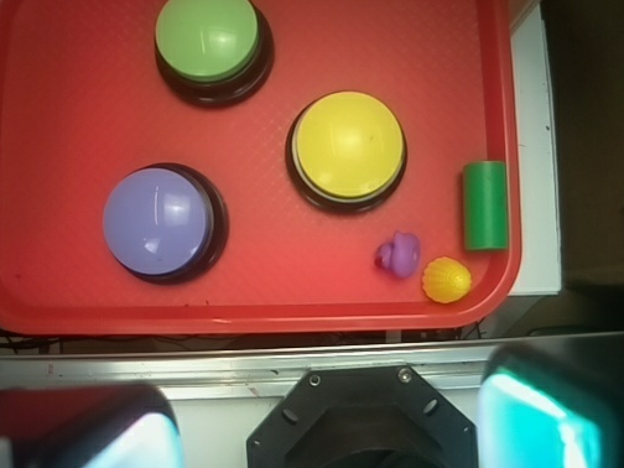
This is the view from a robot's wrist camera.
(1) Determine the physical width of the green cylinder. Roughly is fine.
Solution: Maybe 0.03 m.
(2) distance from camera to the yellow-topped button at [348, 149]? Roughly is fine.
Solution: The depth is 0.27 m.
(3) Depth reading at the metal rail? Roughly is fine.
Solution: That's 0.29 m.
(4) How far does the camera sit from the purple button at [160, 221]? Roughly is fine.
Solution: It's about 0.27 m away.
(5) Would the purple button at [160, 221] go between two walls 0.2 m apart?
Solution: Yes.
(6) Confirm or deny: the yellow-topped button at [348, 149] is wider than 0.2 m.
Solution: No.
